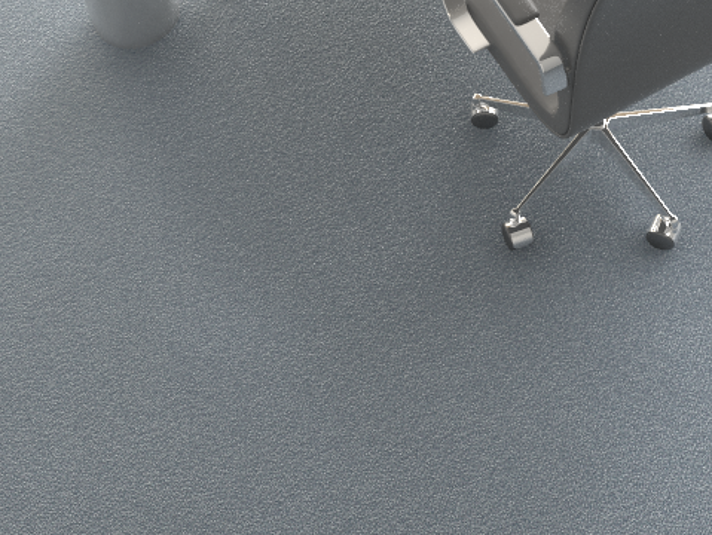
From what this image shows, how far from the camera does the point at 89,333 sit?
2.65m

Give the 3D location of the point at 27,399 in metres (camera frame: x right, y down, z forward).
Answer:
(-0.64, 0.26, 2.58)

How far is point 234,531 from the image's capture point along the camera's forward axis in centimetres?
240

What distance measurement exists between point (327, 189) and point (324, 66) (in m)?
0.34

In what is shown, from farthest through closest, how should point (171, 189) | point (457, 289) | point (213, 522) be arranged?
point (171, 189) > point (457, 289) > point (213, 522)

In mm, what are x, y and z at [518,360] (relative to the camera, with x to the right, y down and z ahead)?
(306, 174, 2527)

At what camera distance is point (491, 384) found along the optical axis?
8.22 ft

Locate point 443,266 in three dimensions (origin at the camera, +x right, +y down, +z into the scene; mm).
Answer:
(175, -3, 2648)

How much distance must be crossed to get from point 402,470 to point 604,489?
0.36 m

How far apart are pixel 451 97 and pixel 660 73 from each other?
78 cm

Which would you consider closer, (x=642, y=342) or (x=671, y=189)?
(x=642, y=342)

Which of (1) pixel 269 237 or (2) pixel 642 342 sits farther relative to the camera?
(1) pixel 269 237

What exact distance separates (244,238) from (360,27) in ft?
2.01

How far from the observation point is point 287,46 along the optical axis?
3.00 meters

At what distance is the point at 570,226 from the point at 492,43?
0.53 meters

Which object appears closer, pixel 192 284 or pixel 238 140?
pixel 192 284

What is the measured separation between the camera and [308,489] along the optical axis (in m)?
2.43

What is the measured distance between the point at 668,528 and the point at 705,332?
40 cm

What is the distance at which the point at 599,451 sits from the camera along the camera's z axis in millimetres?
2418

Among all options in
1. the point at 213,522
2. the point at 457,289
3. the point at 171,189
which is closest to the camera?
the point at 213,522

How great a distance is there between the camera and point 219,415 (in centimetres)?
253

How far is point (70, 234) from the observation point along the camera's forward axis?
278 centimetres

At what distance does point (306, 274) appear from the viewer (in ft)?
8.77
